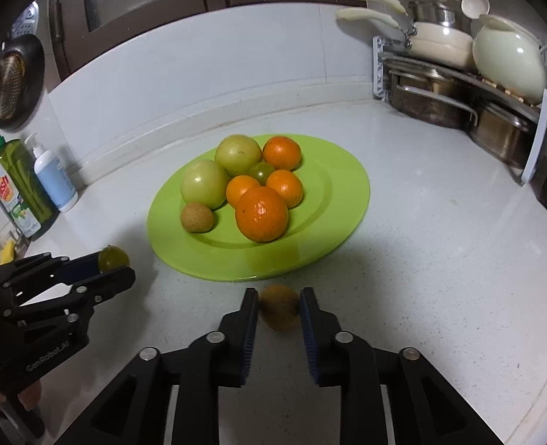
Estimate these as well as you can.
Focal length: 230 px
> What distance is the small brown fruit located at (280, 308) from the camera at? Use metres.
around 0.115 m
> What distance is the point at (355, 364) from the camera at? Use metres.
around 0.058 m
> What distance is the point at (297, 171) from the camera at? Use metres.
around 0.238 m
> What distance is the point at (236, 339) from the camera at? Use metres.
around 0.076 m
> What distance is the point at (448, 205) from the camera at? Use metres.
around 0.179 m
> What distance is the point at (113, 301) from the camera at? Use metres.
around 0.157 m
